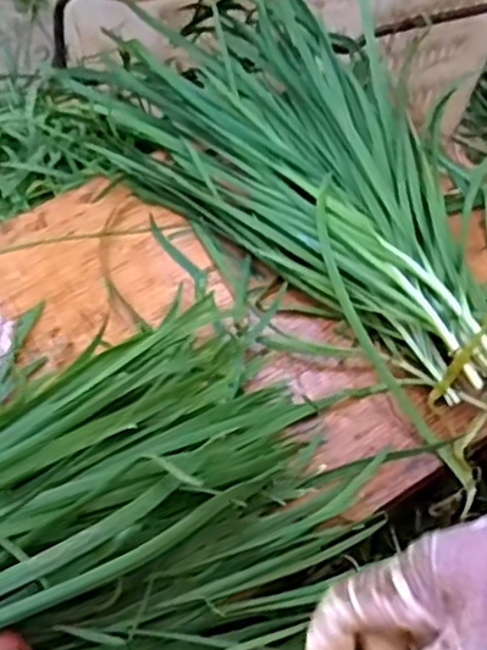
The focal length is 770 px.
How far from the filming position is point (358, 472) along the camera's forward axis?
16.69 inches

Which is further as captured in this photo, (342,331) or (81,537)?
(342,331)

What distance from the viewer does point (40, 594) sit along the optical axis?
32.6cm

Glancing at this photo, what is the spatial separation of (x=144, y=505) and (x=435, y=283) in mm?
207

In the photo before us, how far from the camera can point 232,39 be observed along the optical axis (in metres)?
0.61

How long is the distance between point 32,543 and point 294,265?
231mm

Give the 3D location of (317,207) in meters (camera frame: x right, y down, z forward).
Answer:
(0.046, -0.071, 0.490)

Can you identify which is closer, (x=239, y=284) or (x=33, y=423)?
(x=33, y=423)

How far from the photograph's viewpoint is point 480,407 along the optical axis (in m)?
0.44

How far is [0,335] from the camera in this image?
0.48 meters

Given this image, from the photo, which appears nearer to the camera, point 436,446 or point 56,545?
point 56,545

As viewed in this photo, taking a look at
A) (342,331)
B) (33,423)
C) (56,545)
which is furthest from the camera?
(342,331)

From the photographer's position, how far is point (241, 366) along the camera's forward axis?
17.50 inches

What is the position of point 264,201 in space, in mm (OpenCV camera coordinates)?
(13, -77, 505)

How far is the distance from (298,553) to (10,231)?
0.28 m

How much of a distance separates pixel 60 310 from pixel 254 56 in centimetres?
25.1

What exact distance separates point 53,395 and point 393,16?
48.4 centimetres

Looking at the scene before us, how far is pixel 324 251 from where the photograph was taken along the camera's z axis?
468 mm

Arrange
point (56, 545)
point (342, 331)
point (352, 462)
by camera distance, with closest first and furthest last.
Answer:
point (56, 545) → point (352, 462) → point (342, 331)

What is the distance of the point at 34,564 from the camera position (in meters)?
0.33

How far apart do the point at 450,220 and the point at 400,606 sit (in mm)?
291

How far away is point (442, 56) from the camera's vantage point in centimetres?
77.3

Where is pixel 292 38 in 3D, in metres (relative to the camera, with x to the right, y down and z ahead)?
(0.036, -0.205, 0.586)
